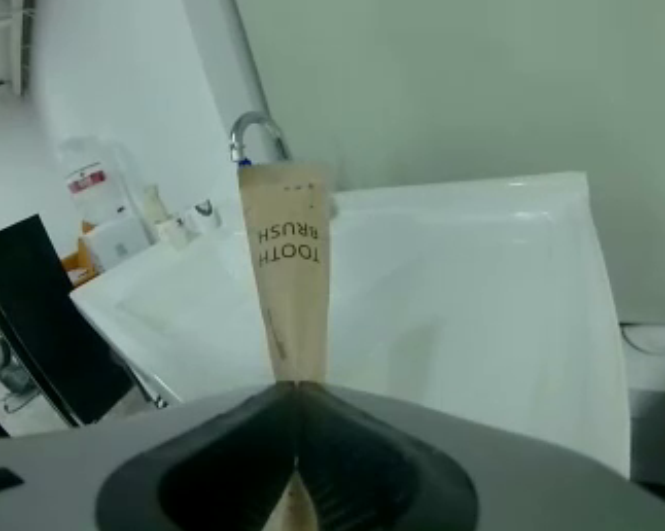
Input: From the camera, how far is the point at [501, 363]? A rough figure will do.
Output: 10in
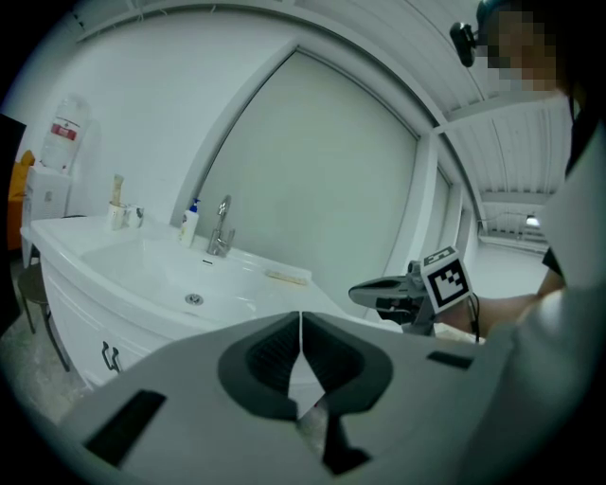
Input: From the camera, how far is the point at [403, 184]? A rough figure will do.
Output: 47in
